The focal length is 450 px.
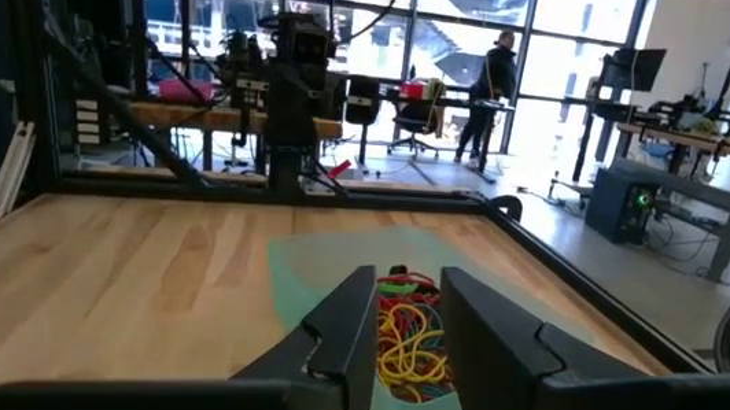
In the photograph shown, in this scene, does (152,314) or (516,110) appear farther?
(516,110)

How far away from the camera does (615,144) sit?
4033 mm

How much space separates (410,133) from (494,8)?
5.050 ft

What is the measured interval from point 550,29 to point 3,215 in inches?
200.00

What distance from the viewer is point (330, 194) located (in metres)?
0.769

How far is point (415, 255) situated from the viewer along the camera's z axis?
1.967 ft

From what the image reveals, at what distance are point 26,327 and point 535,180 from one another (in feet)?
15.271

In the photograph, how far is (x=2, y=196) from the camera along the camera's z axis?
59.6 cm

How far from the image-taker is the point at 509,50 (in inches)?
178.24

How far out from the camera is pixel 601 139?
4.087 meters

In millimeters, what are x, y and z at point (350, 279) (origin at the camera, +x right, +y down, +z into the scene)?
(-3, 16, 98)

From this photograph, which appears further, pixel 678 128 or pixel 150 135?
pixel 678 128

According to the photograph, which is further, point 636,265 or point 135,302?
point 636,265

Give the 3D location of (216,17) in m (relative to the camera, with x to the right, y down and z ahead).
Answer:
(-1.348, -1.703, 4.107)

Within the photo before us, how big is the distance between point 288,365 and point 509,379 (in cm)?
3.4

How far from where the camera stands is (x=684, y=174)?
3.480 meters

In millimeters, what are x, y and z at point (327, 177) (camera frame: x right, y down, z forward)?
(-65, -47, 775)

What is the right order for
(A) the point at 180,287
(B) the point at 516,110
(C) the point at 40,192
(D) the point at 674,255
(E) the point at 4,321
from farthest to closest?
(B) the point at 516,110, (D) the point at 674,255, (C) the point at 40,192, (A) the point at 180,287, (E) the point at 4,321

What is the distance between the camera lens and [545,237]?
323.5 cm

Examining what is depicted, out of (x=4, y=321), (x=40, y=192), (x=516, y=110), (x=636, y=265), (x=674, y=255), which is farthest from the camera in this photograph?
(x=516, y=110)

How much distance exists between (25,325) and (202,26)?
4270mm

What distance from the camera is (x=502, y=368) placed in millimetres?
71

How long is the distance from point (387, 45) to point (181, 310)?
177.50 inches
